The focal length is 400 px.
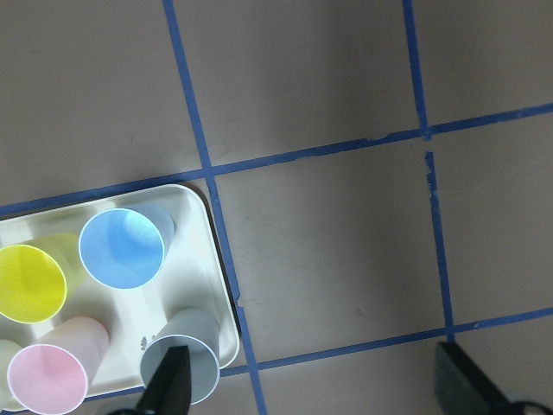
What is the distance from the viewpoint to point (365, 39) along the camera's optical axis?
1.354 feet

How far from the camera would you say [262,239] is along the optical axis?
0.450 meters

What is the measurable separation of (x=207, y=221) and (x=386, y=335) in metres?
0.251

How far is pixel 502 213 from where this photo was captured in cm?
45.4

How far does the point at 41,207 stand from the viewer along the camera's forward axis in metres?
0.434

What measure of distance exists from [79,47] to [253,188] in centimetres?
22.7

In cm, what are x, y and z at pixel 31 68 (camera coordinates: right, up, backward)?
(-25.2, 14.3, -40.7)

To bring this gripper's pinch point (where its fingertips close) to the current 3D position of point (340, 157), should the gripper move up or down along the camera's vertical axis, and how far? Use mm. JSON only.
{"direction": "up", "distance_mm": 113}

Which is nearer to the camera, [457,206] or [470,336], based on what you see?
[457,206]

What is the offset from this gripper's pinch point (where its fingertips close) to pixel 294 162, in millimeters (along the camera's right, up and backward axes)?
(4, 107, -274)

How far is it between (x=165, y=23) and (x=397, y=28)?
237mm

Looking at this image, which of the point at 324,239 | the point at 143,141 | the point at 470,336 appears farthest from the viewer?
the point at 470,336

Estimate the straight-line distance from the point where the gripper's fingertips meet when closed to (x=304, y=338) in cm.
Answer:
33.0

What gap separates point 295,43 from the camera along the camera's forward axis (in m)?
0.411

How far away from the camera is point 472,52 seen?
16.49 inches

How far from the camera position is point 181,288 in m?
0.455

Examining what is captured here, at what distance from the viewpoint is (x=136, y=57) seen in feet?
1.340

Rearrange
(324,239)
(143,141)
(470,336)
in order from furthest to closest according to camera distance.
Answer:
(470,336), (324,239), (143,141)

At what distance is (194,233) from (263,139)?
0.417ft

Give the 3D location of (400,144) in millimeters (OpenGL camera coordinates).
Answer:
(132, 70, -435)

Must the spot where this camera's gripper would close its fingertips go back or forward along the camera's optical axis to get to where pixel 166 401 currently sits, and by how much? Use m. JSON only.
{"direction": "back", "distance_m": 0.043}

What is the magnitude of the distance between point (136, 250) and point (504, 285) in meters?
0.424

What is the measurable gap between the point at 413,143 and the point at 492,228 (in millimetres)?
137

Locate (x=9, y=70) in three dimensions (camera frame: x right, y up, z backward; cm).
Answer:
(-27.4, 14.1, -40.6)

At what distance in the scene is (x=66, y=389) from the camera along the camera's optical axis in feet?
1.262

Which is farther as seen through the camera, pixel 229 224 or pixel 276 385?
pixel 276 385

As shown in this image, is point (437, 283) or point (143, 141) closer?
point (143, 141)
